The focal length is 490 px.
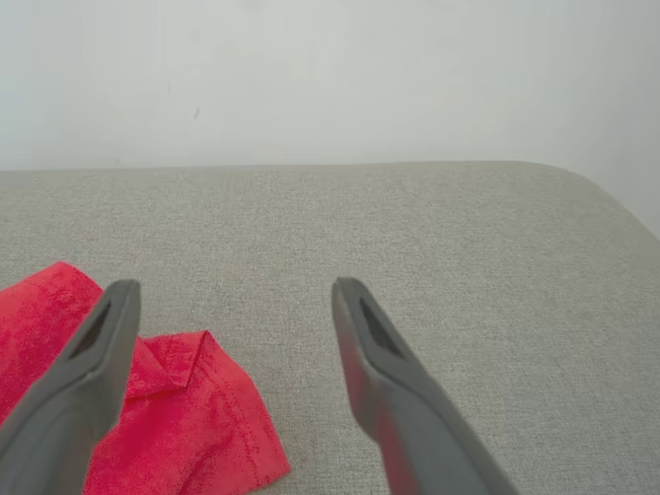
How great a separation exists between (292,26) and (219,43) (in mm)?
87

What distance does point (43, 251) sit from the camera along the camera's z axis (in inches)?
13.29

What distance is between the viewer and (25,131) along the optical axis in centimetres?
57.7

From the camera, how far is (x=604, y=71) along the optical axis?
0.63m

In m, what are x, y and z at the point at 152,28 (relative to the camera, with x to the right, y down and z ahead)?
(-0.203, -0.253, 0.526)

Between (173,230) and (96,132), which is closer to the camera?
(173,230)

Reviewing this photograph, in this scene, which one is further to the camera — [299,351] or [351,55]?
[351,55]

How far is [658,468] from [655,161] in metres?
0.57

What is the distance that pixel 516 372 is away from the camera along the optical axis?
30.7 cm

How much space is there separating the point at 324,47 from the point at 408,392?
0.55 meters

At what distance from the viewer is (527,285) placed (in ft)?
1.22

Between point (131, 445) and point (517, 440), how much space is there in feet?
0.65

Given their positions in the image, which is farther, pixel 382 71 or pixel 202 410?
pixel 382 71

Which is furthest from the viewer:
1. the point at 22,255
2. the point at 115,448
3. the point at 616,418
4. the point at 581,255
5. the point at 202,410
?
the point at 581,255

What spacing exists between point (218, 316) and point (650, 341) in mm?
280

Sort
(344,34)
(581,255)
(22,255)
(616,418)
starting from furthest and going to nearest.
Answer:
(344,34) > (581,255) > (22,255) > (616,418)

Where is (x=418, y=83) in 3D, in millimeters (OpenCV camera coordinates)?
(106, -200, 609)

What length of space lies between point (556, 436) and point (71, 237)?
1.145ft

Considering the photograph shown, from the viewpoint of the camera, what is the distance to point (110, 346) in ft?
0.27

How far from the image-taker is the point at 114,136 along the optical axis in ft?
1.97

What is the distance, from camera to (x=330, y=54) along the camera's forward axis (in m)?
0.57

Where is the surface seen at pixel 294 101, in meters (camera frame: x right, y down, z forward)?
(-0.045, -0.183, 0.601)

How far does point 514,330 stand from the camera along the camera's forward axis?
1.090 feet
